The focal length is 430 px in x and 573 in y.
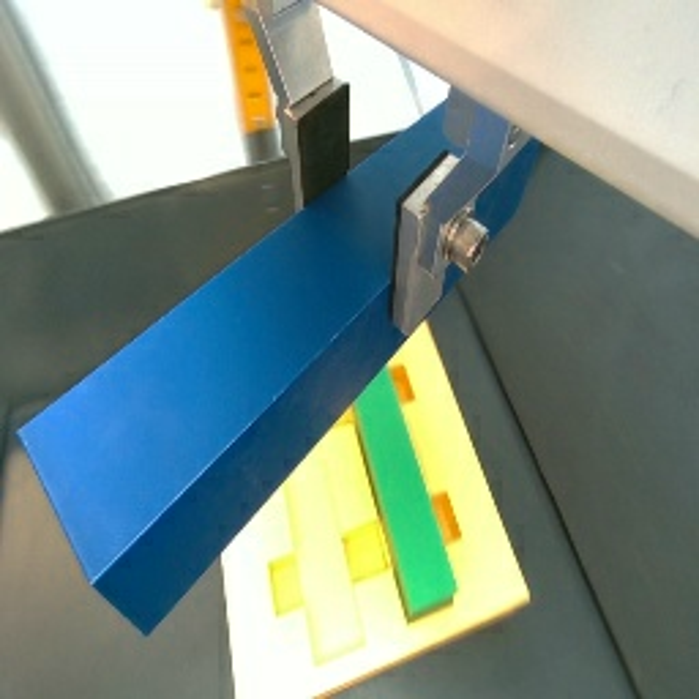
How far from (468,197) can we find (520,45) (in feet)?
0.198

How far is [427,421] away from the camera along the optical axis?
39.5cm

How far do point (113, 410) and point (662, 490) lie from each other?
1.330ft

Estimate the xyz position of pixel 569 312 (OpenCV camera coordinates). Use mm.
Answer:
(226, -27, 421)

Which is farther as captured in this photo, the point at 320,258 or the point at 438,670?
the point at 438,670

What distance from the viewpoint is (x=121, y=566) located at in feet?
0.321

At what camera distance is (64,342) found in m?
0.442

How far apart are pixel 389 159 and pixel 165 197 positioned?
29.3 centimetres

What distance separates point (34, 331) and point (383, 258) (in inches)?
16.85

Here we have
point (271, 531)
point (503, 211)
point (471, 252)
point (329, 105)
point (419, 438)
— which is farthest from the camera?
point (419, 438)

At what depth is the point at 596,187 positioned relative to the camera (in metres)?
0.418

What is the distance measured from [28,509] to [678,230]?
63.2cm

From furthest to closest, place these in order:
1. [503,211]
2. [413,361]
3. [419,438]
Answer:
[413,361] > [419,438] > [503,211]

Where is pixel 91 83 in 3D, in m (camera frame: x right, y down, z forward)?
(-0.292, -0.233, 0.493)

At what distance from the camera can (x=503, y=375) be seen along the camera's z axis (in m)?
0.465

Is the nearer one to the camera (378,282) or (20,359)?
(378,282)

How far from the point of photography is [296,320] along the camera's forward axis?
13.1 cm

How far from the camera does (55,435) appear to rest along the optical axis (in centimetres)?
10.9

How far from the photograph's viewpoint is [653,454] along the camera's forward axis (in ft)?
1.159

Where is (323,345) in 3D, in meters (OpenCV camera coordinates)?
(-0.005, -0.001, 0.126)

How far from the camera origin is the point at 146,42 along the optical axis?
0.487m

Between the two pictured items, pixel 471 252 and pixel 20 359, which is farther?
pixel 20 359

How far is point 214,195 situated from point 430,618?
336 millimetres
